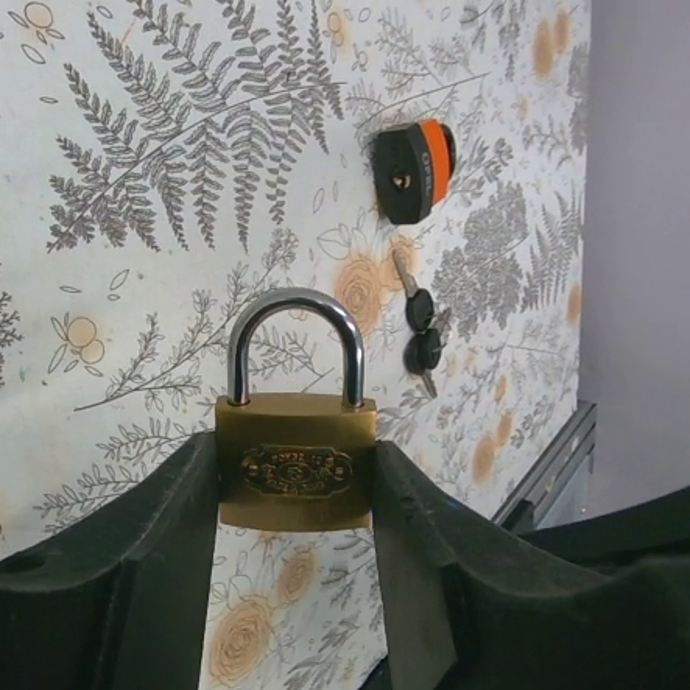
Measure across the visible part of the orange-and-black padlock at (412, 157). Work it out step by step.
True span: about 4.5 cm
Edge pixels: (406, 123), (425, 218)
Apparent span = sqrt((425 - 406)^2 + (218 - 123)^2) = 97 px
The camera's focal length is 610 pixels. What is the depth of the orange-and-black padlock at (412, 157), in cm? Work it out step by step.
Depth = focal length * true span / apparent span = 610 * 4.5 / 97 = 28.3 cm
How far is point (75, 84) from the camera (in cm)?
18.0
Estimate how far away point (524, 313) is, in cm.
49.0
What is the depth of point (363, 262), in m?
0.307
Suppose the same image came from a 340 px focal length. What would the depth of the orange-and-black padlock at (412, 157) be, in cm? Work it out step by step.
Depth = focal length * true span / apparent span = 340 * 4.5 / 97 = 15.8 cm
